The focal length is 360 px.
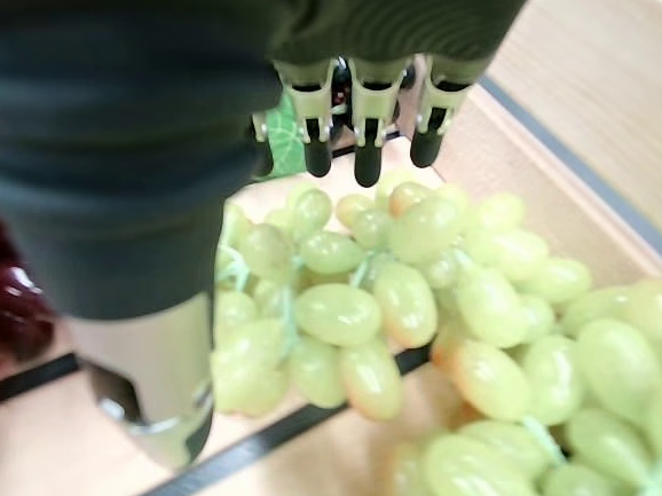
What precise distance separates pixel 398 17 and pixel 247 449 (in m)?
0.17

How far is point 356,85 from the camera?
126mm

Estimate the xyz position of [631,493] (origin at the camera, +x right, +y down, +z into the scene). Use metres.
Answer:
(0.083, 0.068, 0.098)

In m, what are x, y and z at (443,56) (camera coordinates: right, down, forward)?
(0.027, -0.045, 0.089)

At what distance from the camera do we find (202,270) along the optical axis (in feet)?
0.20

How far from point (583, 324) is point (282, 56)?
0.444 ft

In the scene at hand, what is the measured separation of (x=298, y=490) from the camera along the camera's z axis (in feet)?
0.49

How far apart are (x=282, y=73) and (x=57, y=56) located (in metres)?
0.08

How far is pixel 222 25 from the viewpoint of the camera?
44 mm

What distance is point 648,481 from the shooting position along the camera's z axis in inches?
3.80

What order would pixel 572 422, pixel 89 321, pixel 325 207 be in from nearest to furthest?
pixel 89 321 → pixel 572 422 → pixel 325 207

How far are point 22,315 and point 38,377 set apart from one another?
3.4cm

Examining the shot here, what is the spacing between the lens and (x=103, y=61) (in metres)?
0.04

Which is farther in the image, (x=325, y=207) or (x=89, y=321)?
(x=325, y=207)

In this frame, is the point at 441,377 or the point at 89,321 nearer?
the point at 89,321

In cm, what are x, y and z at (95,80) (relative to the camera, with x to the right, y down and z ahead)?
(-2.5, -1.8, 3.9)

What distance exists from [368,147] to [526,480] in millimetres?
126

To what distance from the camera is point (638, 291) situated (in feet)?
0.43

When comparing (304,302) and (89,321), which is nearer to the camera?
(89,321)

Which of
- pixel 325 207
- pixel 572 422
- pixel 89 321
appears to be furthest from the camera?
pixel 325 207

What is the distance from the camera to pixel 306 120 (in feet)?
0.46

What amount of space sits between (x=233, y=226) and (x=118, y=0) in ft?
0.42

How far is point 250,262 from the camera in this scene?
0.476ft
